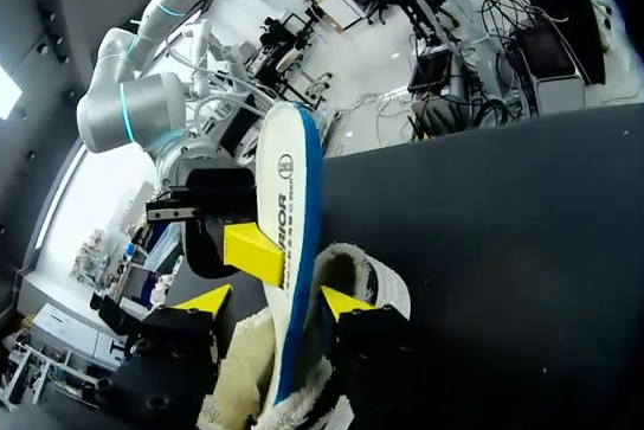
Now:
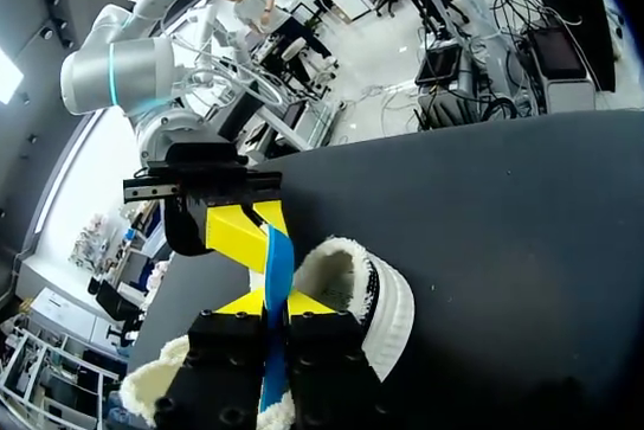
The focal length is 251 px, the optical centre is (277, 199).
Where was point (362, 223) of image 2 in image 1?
[360, 228]
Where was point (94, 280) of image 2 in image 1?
[96, 295]
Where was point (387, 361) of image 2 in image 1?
hidden
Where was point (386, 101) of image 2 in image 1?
[380, 108]
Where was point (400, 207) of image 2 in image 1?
[394, 212]
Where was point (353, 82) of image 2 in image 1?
[347, 91]
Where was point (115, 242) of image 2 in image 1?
[116, 257]
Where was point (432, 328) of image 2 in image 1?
[429, 321]
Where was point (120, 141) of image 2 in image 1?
[119, 157]
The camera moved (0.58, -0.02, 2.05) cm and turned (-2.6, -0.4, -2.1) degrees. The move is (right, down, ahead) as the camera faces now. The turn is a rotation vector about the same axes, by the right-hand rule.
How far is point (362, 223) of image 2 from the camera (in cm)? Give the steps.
In image 1: (360, 228)
Lens distortion: small
With the camera's turn undone = (360, 228) rotated by (2.6, 0.4, 2.1) degrees = (361, 220)
Disparity in y = 220 − 223 = -3 px, too small to triangulate
Estimated depth ≈ 19.3 cm
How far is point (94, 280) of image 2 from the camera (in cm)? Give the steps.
In image 1: (96, 295)
Lens distortion: too large to triangulate
Estimated depth ≈ 264.6 cm
